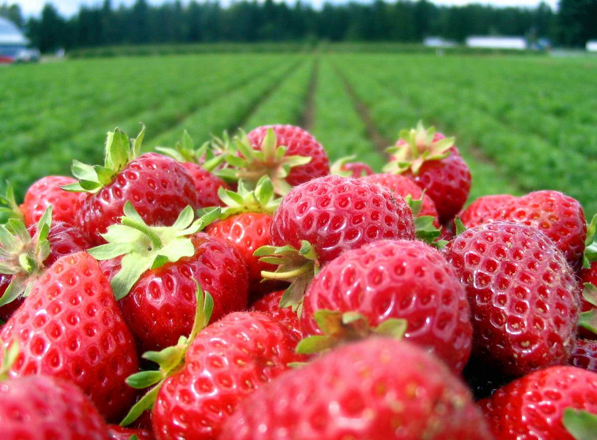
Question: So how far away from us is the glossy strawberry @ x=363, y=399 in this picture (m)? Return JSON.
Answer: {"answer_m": 0.119}

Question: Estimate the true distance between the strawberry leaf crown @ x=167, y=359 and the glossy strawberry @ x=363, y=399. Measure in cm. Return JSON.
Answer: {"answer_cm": 5.4}

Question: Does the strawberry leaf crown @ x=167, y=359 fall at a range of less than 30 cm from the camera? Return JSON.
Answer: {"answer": true}

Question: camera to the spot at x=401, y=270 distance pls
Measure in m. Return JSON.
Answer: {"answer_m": 0.148}

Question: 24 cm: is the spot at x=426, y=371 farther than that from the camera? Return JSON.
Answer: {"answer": false}

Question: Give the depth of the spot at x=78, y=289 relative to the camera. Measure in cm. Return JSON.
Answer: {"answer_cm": 17.0}

